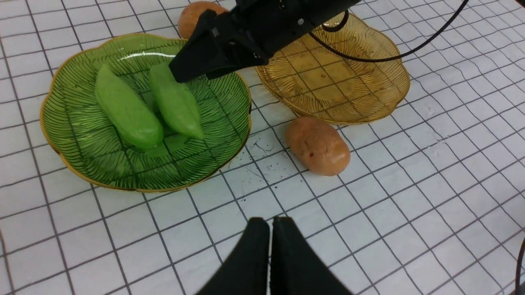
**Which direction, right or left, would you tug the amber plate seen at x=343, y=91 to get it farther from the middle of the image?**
Right

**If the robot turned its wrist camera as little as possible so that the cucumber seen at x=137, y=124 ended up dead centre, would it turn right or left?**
Left

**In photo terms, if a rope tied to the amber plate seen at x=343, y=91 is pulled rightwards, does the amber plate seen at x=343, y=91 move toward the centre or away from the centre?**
Away from the centre

